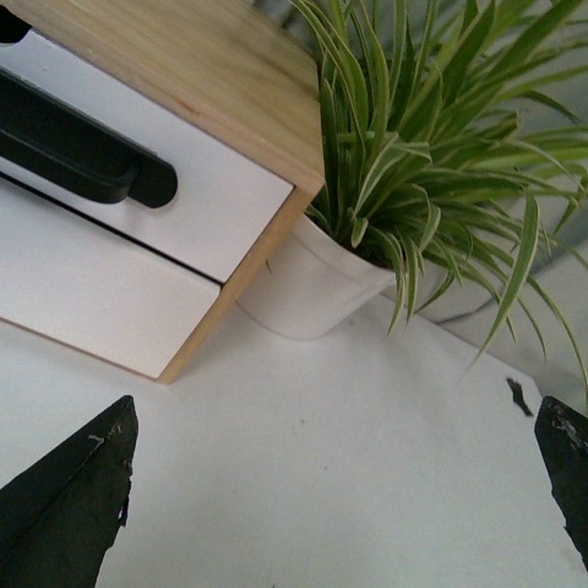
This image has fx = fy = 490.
gap fingertips the spiky green plant near [446, 121] - 33.8 centimetres.
gap fingertips the handle near [17, 121] - 20.2 centimetres.
